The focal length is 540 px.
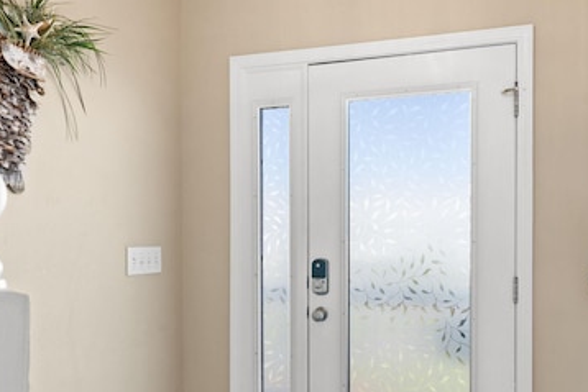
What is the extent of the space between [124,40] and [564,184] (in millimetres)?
1949

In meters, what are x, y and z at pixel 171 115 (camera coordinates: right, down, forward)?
(-0.58, -0.38, 2.74)

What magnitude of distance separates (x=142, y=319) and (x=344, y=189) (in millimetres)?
1078

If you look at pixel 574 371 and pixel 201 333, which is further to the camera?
pixel 201 333

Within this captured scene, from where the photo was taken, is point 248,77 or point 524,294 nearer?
point 524,294

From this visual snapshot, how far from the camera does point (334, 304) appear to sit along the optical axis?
2.40m

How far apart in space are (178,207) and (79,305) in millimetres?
743

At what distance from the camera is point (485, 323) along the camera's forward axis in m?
2.15

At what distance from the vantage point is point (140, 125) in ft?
8.30

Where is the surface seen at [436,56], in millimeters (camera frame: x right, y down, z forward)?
(615, -594, 2319)

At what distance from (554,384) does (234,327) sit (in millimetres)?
1445

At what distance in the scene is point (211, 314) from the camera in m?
2.65

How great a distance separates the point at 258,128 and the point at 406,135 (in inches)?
28.3

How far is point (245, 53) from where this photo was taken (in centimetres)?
268

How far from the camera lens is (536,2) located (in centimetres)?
219

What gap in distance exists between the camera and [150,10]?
2639mm

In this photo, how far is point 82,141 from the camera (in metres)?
2.21

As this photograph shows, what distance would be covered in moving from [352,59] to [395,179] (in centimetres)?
58

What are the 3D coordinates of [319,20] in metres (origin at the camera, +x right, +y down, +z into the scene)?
(0.13, -0.80, 2.55)

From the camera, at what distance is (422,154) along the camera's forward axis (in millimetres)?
2303

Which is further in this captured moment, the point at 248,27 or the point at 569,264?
the point at 248,27
